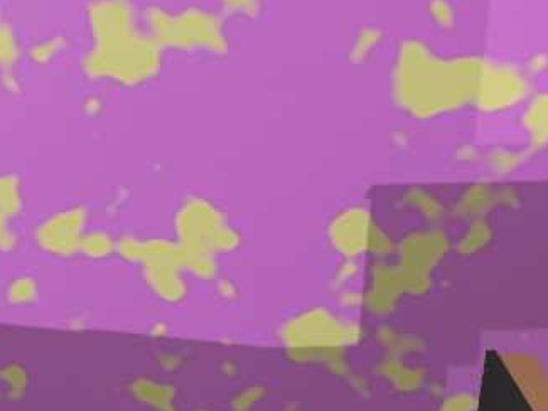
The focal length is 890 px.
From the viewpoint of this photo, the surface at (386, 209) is 9.4 centimetres away.
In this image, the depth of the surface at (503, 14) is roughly 8.7 centimetres.
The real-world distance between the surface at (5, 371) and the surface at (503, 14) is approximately 6.3 centimetres.
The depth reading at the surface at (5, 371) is 9.6 centimetres.
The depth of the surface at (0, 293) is 9.2 centimetres.
